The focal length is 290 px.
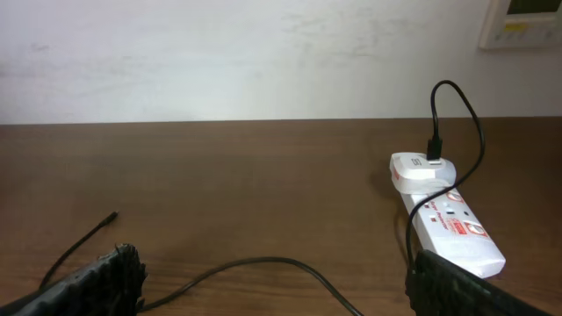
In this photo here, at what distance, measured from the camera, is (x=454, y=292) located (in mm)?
73

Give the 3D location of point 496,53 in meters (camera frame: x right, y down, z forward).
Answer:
(0.413, -0.197, 0.534)

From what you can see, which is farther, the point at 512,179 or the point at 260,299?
the point at 512,179

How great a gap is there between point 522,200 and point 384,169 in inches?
6.98

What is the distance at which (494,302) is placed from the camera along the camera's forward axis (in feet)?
0.20

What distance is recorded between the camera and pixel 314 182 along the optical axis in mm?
430

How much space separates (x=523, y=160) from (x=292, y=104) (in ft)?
1.36

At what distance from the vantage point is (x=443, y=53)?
54.1 cm

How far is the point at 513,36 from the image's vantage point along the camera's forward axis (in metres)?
0.50

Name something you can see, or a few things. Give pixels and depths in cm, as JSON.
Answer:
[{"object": "white adapter", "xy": [420, 169], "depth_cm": 34.2}]

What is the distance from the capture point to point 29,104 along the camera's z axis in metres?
0.66

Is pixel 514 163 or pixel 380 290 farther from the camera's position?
pixel 514 163

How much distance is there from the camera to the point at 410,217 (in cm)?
33.1

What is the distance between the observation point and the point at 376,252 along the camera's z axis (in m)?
0.31

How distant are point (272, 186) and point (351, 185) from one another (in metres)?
0.12

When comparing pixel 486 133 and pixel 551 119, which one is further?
pixel 551 119

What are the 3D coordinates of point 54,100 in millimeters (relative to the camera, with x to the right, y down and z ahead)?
(-514, -130, 646)

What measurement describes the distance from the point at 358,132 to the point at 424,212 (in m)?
0.26
